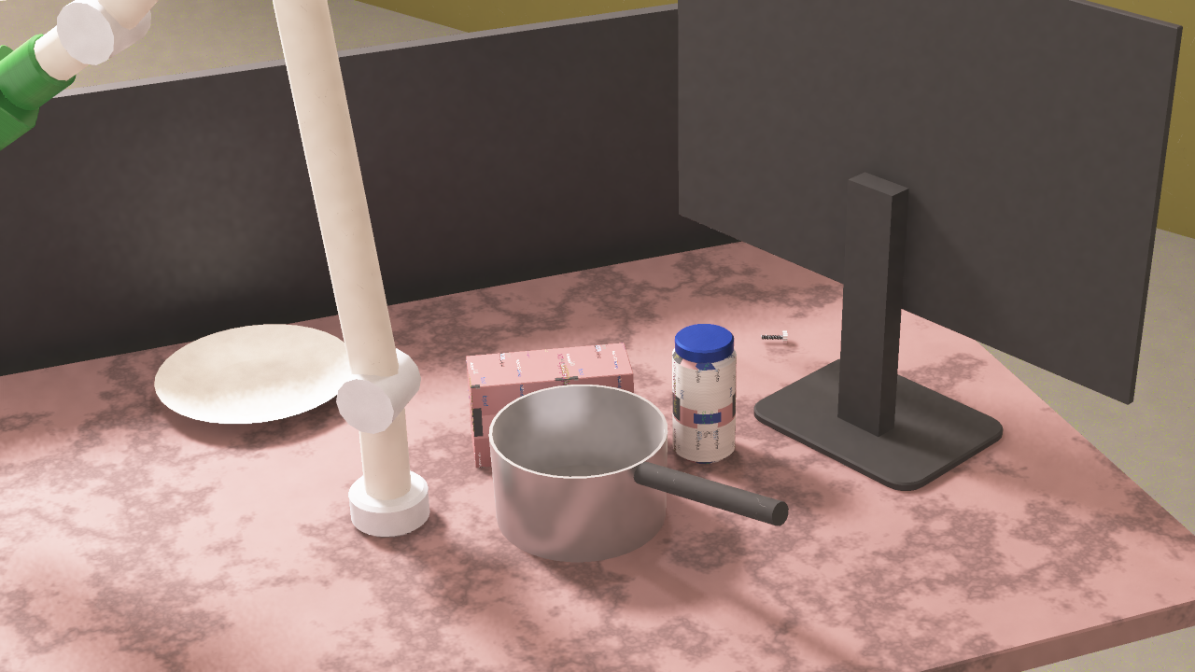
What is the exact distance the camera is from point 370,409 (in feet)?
5.702

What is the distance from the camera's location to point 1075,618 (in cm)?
167.0

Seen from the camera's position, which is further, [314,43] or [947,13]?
[947,13]

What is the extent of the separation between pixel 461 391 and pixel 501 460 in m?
0.305

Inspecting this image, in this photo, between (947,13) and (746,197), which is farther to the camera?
(746,197)

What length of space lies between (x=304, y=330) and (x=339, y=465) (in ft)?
0.851

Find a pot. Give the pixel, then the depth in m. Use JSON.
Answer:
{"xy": [591, 447], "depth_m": 1.891}

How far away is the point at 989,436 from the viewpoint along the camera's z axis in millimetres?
1919

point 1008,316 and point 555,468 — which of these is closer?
point 1008,316

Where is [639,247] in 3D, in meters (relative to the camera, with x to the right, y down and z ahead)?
(0.052, -0.110, 2.342)

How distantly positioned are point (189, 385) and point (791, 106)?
0.718 m

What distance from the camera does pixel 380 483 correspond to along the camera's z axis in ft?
5.870

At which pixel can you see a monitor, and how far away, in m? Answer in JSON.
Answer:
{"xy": [934, 192], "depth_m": 1.788}

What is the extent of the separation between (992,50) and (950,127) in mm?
94

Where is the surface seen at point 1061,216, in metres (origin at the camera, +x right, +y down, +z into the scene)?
(0.415, -0.107, 1.684)

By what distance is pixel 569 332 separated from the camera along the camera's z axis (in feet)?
7.067

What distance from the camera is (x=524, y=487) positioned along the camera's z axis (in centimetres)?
173.8

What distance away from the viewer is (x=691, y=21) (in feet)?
6.418

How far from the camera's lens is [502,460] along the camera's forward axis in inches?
68.79
